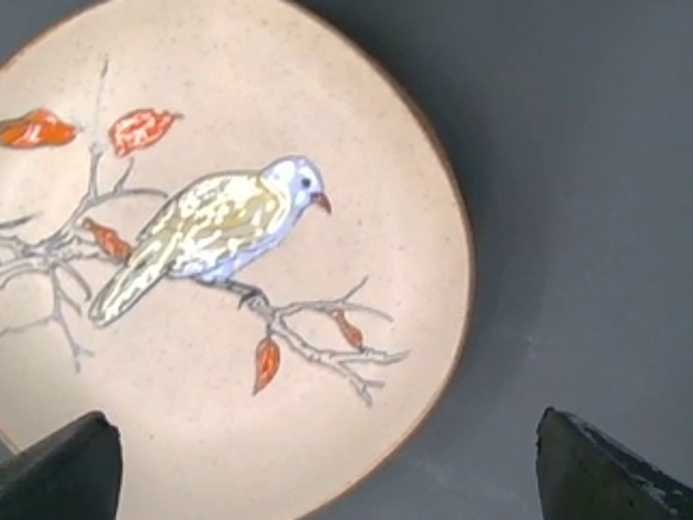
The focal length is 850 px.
What's the range from the camera to pixel (341, 469), in inches? Round it. Reply in plain English.
=> The camera depth at pixel (341, 469) is 12 in.
Taking depth into account, what's the distance between pixel (143, 463) and the bird plate near (199, 258), in inches? Round it. Reply in plain English.
=> The direct distance between pixel (143, 463) and the bird plate near (199, 258) works out to 3 in.
In terms of depth, which comes first from the camera: pixel (233, 443) or pixel (74, 437)? Reply in plain English.
=> Weighing pixel (233, 443) against pixel (74, 437) for camera distance, the nearer is pixel (74, 437).
